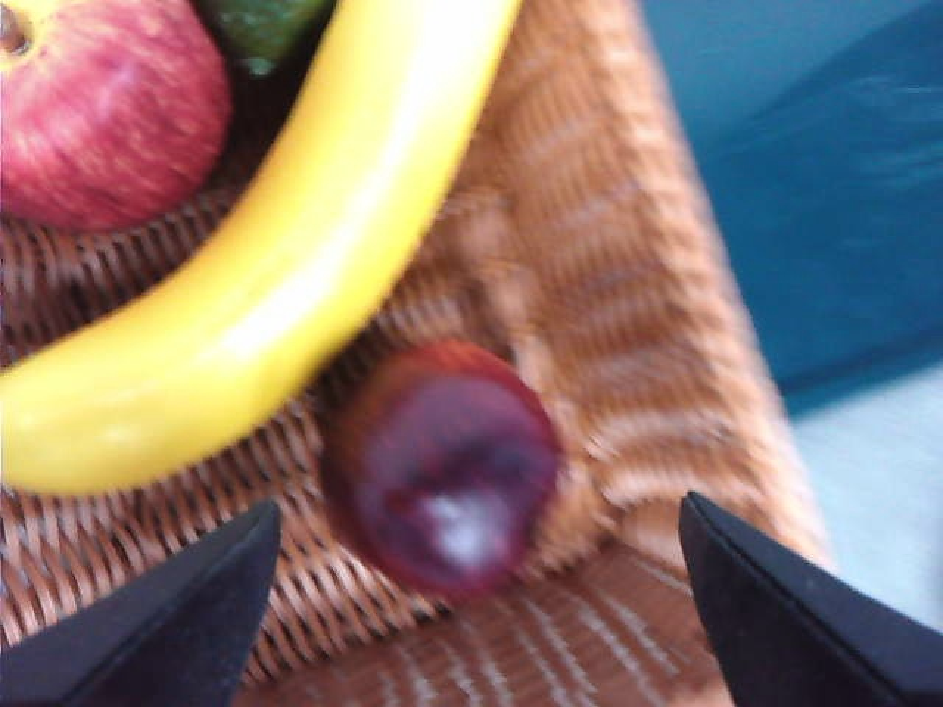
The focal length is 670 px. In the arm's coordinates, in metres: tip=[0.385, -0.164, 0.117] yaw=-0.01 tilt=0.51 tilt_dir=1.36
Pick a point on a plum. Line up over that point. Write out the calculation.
Plum: at (444, 469)
Going straight down, the gripper lands at: (476, 505)
Gap right in the picture ≈ -0.007 m
Gap up in the picture ≈ 0.008 m
Picture right, in the arm's axes = (cos(yaw), sin(yaw)) = (cos(-0.01), sin(-0.01)) = (1.000, -0.010)
Picture up, in the arm's axes = (-sin(yaw), cos(yaw)) = (0.010, 1.000)
Move = gap right × picture right + gap up × picture up = -0.007 × (1.000, -0.010) + 0.008 × (0.010, 1.000) = (-0.007, 0.008) m
Target = tip + move = (0.385, -0.164) + (-0.007, 0.008) = (0.378, -0.156) m
Length of the move = √((-0.007)² + 0.008²) = 0.011 m
Lined up to begin with (within 0.02 m)? 0.011 < 0.02, so yes
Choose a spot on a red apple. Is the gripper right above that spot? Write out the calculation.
Red apple: at (103, 111)
Going straight down, the gripper lands at: (476, 505)
Gap right in the picture ≈ -0.078 m
Gap up in the picture ≈ 0.082 m
Picture right, in the arm's axes = (cos(yaw), sin(yaw)) = (cos(-0.01), sin(-0.01)) = (1.000, -0.010)
Picture up, in the arm's axes = (-sin(yaw), cos(yaw)) = (0.010, 1.000)
Move = gap right × picture right + gap up × picture up = -0.078 × (1.000, -0.010) + 0.082 × (0.010, 1.000) = (-0.077, 0.083) m
Target = tip + move = (0.385, -0.164) + (-0.077, 0.083) = (0.308, -0.081) m
Length of the move = √((-0.077)² + 0.083²) = 0.113 m
Lined up (within 0.02 m)? 0.113 ≥ 0.02, so no
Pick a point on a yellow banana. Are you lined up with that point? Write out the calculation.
Yellow banana: at (249, 311)
Going straight down, the gripper lands at: (476, 505)
Gap right in the picture ≈ -0.052 m
Gap up in the picture ≈ 0.044 m
Picture right, in the arm's axes = (cos(yaw), sin(yaw)) = (cos(-0.01), sin(-0.01)) = (1.000, -0.010)
Picture up, in the arm's axes = (-sin(yaw), cos(yaw)) = (0.010, 1.000)
Move = gap right × picture right + gap up × picture up = -0.052 × (1.000, -0.010) + 0.044 × (0.010, 1.000) = (-0.052, 0.045) m
Target = tip + move = (0.385, -0.164) + (-0.052, 0.045) = (0.333, -0.119) m
Length of the move = √((-0.052)² + 0.045²) = 0.069 m
Lined up (within 0.02 m)? 0.069 ≥ 0.02, so no
